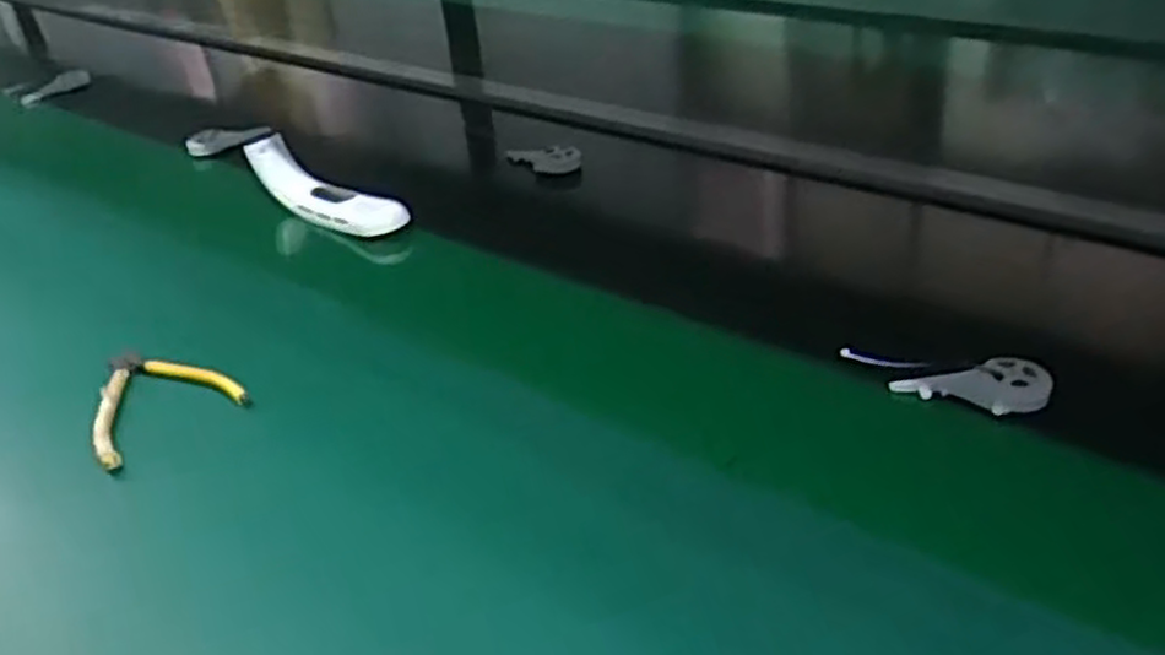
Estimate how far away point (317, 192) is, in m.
0.912
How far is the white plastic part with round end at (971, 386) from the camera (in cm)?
62.0
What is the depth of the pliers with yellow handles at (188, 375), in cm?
70.3
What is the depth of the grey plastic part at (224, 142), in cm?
112.4
